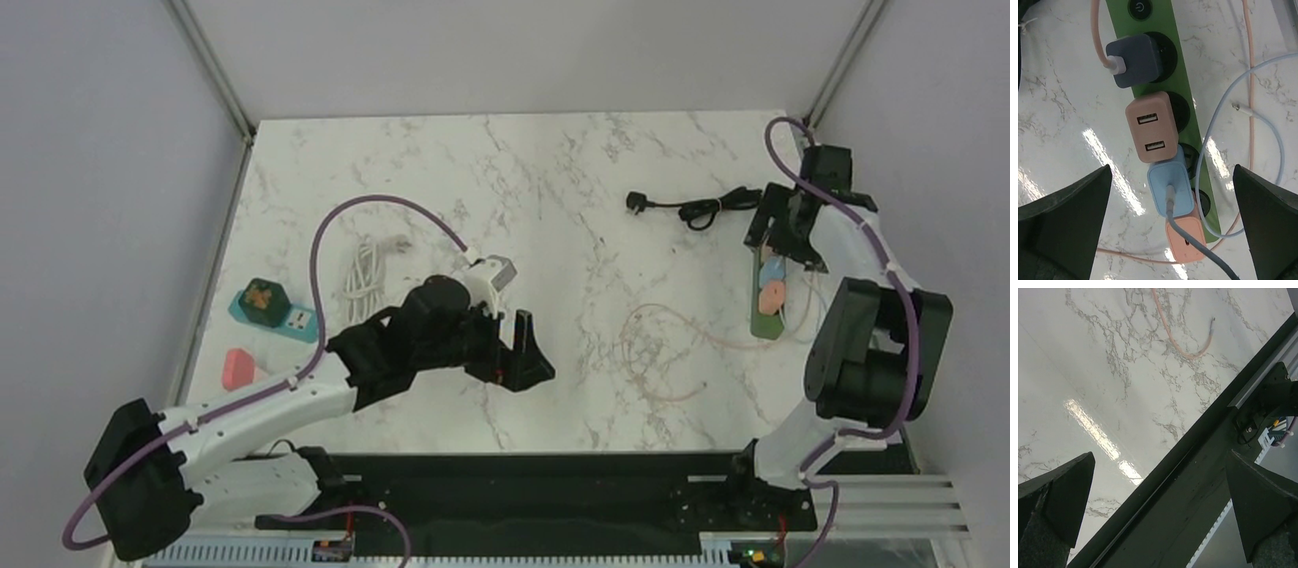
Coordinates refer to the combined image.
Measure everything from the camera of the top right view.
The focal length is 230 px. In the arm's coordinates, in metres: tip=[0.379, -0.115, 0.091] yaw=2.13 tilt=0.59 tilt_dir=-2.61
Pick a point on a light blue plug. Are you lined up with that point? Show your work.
Light blue plug: pixel (1171, 187)
Going straight down, the gripper lands at: (1171, 169)
Gap right in the image ≈ -0.001 m
Gap up in the image ≈ -0.013 m
Image right, in the arm's axes = (cos(yaw), sin(yaw)) = (cos(2.13), sin(2.13)) = (-0.531, 0.848)
Image up, in the arm's axes = (-sin(yaw), cos(yaw)) = (-0.848, -0.531)
Move = gap right * image right + gap up * image up = -0.001 * (-0.531, 0.848) + (-0.013) * (-0.848, -0.531) = (0.012, 0.006) m
Goal = tip + move = (0.379, -0.115) + (0.012, 0.006) = (0.391, -0.109) m
Distance to move = sqrt(0.012^2 + 0.006^2) = 0.013 m
Lined up (within 0.02 m)? 0.013 < 0.02, so yes
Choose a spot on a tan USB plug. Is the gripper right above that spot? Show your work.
Tan USB plug: pixel (1152, 134)
Going straight down, the gripper lands at: (1171, 169)
Gap right in the image ≈ -0.012 m
Gap up in the image ≈ 0.025 m
Image right, in the arm's axes = (cos(yaw), sin(yaw)) = (cos(2.13), sin(2.13)) = (-0.531, 0.848)
Image up, in the arm's axes = (-sin(yaw), cos(yaw)) = (-0.848, -0.531)
Move = gap right * image right + gap up * image up = -0.012 * (-0.531, 0.848) + 0.025 * (-0.848, -0.531) = (-0.015, -0.023) m
Goal = tip + move = (0.379, -0.115) + (-0.015, -0.023) = (0.364, -0.138) m
Distance to move = sqrt((-0.015)^2 + (-0.023)^2) = 0.027 m
Lined up (within 0.02 m)? 0.027 >= 0.02, so no
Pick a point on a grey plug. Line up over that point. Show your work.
Grey plug: pixel (1135, 58)
Going straight down, the gripper lands at: (1171, 169)
Gap right in the image ≈ -0.022 m
Gap up in the image ≈ 0.070 m
Image right, in the arm's axes = (cos(yaw), sin(yaw)) = (cos(2.13), sin(2.13)) = (-0.531, 0.848)
Image up, in the arm's axes = (-sin(yaw), cos(yaw)) = (-0.848, -0.531)
Move = gap right * image right + gap up * image up = -0.022 * (-0.531, 0.848) + 0.070 * (-0.848, -0.531) = (-0.048, -0.056) m
Goal = tip + move = (0.379, -0.115) + (-0.048, -0.056) = (0.331, -0.171) m
Distance to move = sqrt((-0.048)^2 + (-0.056)^2) = 0.074 m
Lined up before the move (within 0.02 m)? 0.074 >= 0.02, so no
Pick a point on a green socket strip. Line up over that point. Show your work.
Green socket strip: pixel (1161, 17)
Going straight down, the gripper lands at: (1171, 169)
Gap right in the image ≈ -0.007 m
Gap up in the image ≈ 0.102 m
Image right, in the arm's axes = (cos(yaw), sin(yaw)) = (cos(2.13), sin(2.13)) = (-0.531, 0.848)
Image up, in the arm's axes = (-sin(yaw), cos(yaw)) = (-0.848, -0.531)
Move = gap right * image right + gap up * image up = -0.007 * (-0.531, 0.848) + 0.102 * (-0.848, -0.531) = (-0.083, -0.060) m
Goal = tip + move = (0.379, -0.115) + (-0.083, -0.060) = (0.296, -0.175) m
Distance to move = sqrt((-0.083)^2 + (-0.060)^2) = 0.102 m
Lined up before the move (within 0.02 m)? 0.102 >= 0.02, so no
